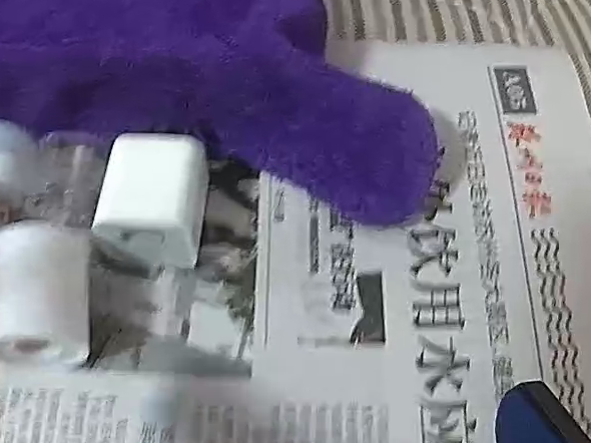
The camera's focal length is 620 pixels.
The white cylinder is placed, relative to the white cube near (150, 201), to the left in this shot.
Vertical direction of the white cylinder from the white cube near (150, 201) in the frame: down
